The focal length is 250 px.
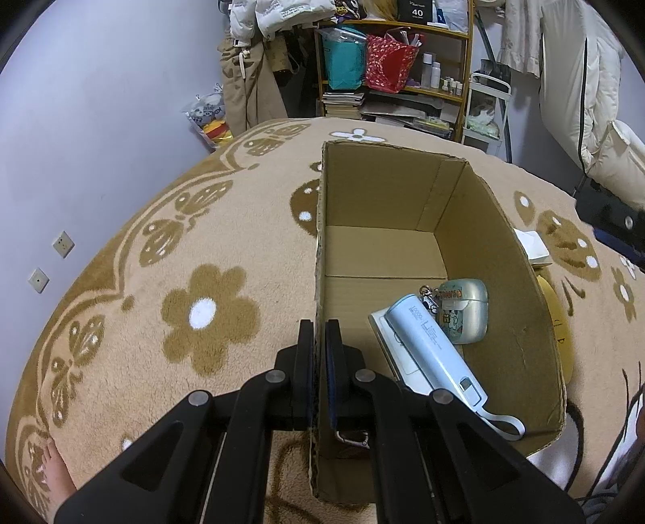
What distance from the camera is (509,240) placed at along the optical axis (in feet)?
0.472

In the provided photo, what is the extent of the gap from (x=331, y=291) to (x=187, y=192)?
1.055ft

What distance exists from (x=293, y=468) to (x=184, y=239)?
0.294 m

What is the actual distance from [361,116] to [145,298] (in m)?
1.161

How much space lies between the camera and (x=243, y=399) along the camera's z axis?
0.065 m

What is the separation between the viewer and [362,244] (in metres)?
0.264

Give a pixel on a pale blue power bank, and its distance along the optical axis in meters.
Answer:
[433,349], 0.156 meters

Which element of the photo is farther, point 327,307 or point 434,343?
point 327,307

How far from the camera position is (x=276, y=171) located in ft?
1.234

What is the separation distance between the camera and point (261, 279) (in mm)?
245

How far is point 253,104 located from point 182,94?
1.232ft

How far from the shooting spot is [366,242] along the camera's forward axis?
0.264 m

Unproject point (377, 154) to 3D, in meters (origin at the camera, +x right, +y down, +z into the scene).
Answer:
(0.052, -0.096, 0.203)

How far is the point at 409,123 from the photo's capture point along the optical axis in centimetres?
97.4

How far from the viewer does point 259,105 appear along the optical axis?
0.993 meters

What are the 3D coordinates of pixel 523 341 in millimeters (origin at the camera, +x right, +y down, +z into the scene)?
(138, 53, 120)

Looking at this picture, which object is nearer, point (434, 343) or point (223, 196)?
point (434, 343)

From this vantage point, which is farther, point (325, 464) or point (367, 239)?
point (367, 239)

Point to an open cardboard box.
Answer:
(520, 306)

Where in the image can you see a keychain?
(429, 302)
